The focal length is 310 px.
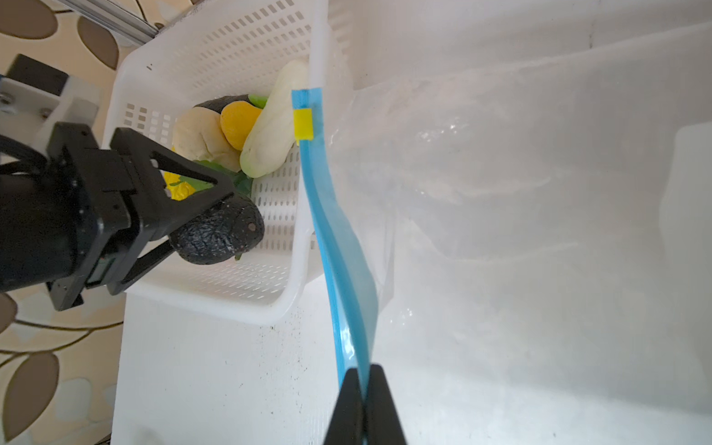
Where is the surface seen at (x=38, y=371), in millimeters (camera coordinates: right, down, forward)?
(-494, 216, 501)

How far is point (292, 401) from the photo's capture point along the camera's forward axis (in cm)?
32.8

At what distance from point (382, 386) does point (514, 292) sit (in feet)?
0.595

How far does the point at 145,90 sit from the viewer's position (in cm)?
41.5

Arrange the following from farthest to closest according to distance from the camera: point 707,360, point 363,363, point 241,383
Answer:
point 241,383
point 707,360
point 363,363

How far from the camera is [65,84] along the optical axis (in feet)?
0.677

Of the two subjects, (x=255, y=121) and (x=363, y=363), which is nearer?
(x=363, y=363)

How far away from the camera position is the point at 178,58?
0.362 meters

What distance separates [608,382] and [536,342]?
43 mm

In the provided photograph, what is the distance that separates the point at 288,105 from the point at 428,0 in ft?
0.554

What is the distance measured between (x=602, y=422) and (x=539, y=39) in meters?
0.258

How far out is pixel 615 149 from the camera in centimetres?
20.2

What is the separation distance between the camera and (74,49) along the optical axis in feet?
1.809

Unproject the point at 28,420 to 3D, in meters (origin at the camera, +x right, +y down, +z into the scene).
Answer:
(-0.494, 0.279, 0.491)

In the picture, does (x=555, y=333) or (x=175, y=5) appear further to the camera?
(x=175, y=5)

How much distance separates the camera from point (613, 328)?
0.196 metres

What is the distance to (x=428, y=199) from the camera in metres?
0.269

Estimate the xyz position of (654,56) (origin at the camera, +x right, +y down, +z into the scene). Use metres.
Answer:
(0.201, -0.105, 0.195)

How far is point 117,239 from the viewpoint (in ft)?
0.580

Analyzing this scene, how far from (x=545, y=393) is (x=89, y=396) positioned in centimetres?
69.8

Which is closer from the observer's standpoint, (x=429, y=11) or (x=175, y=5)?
(x=429, y=11)

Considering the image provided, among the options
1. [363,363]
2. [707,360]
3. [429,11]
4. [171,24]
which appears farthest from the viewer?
[171,24]

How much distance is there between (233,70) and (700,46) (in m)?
0.408
